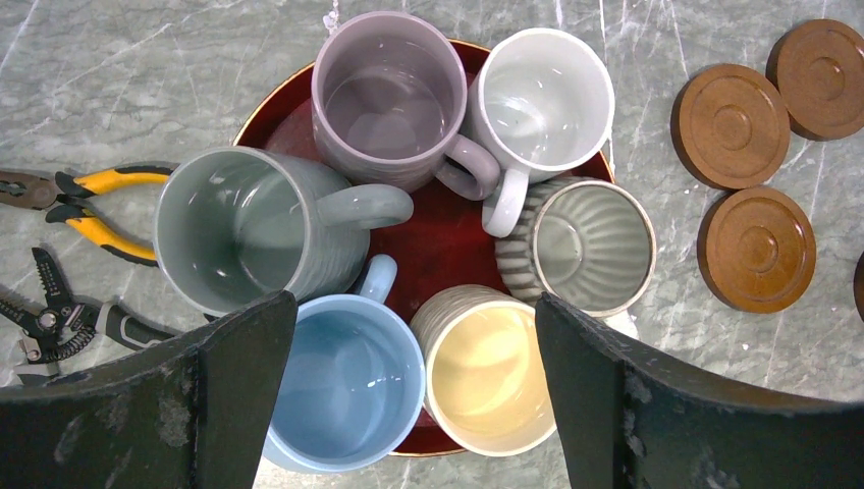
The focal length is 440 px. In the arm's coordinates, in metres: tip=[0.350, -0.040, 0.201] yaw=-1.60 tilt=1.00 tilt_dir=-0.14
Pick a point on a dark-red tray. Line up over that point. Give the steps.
Dark-red tray: pixel (438, 234)
Going straight down, the gripper lands at: (388, 295)
Offset right in the picture ~ 0.043 m
Offset up in the picture ~ 0.045 m
Picture right, in the arm's axes = (cos(yaw), sin(yaw)) = (cos(-1.60), sin(-1.60)) = (-0.029, -1.000)
Picture up, in the arm's axes = (-sin(yaw), cos(yaw)) = (1.000, -0.029)
Move = offset right * picture right + offset up * picture up = 0.043 * (-0.029, -1.000) + 0.045 * (1.000, -0.029) = (0.044, -0.044) m
New position = tip + move = (0.350, -0.040) + (0.044, -0.044) = (0.394, -0.084) m
Distance to move = sqrt(0.044**2 + (-0.044)**2) = 0.062 m
Lined up before moving (within 0.02 m)? 0.062 >= 0.02, so no
